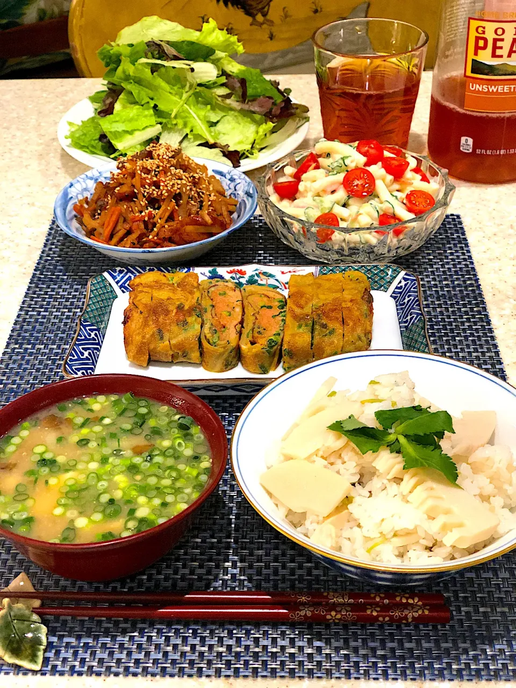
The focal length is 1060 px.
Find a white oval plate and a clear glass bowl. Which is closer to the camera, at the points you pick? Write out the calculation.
White oval plate: pixel (96, 162), depth ≈ 82.8 cm
Clear glass bowl: pixel (354, 237), depth ≈ 69.9 cm
Depths: 69.9 < 82.8
Closer to the camera: clear glass bowl
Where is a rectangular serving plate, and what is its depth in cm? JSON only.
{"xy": [115, 299], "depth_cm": 69.0}
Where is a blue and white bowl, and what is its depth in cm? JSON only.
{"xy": [155, 255], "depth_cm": 71.2}
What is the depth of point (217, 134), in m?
0.852
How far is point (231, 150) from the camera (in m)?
0.834
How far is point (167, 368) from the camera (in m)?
0.640
